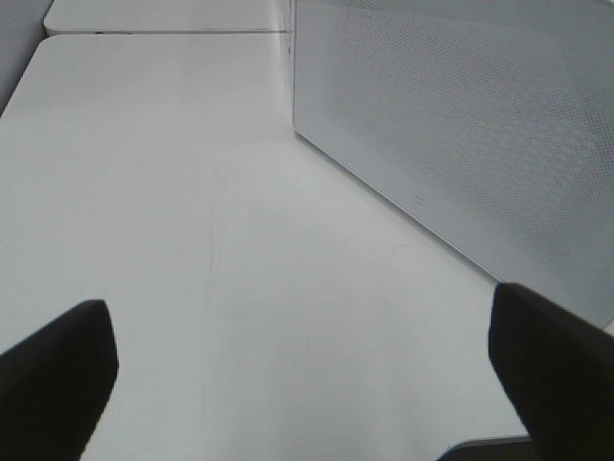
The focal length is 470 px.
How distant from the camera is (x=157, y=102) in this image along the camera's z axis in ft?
1.870

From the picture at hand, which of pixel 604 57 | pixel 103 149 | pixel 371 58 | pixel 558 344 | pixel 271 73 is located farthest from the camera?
pixel 271 73

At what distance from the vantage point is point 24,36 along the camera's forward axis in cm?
62.9

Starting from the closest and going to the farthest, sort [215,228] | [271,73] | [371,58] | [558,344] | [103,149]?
1. [558,344]
2. [371,58]
3. [215,228]
4. [103,149]
5. [271,73]

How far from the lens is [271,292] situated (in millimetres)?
404

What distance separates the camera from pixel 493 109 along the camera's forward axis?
1.055ft

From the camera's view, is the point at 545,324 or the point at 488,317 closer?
the point at 545,324

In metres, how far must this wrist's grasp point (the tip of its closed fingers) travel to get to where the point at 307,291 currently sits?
0.286

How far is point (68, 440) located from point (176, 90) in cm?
53.6

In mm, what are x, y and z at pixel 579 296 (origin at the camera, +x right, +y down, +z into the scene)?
(196, 62, 342)

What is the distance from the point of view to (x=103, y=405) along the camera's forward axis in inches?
4.51

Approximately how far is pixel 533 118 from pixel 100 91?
49.2cm

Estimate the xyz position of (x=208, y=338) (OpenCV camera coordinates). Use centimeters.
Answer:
(-7.6, 10.2, 37.6)

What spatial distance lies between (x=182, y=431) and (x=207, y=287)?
0.376ft

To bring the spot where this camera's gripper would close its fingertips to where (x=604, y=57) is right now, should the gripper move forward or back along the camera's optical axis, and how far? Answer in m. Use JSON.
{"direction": "forward", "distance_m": 0.132}

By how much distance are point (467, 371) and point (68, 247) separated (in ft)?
1.164

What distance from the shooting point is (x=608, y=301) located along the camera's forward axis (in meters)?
0.325

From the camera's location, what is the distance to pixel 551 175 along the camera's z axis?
0.312 m

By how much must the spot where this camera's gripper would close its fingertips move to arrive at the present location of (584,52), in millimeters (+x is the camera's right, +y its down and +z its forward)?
(152, -117, 139)

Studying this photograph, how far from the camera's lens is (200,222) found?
452 millimetres

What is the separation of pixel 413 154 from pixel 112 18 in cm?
52.5

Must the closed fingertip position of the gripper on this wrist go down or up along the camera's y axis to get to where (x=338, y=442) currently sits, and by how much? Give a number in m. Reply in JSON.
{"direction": "down", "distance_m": 0.128}

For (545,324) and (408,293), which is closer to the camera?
(545,324)

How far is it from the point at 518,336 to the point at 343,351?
0.906 feet

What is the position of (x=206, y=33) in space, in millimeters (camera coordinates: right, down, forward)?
(-139, -249, 674)

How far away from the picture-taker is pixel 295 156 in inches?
20.26

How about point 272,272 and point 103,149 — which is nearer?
point 272,272
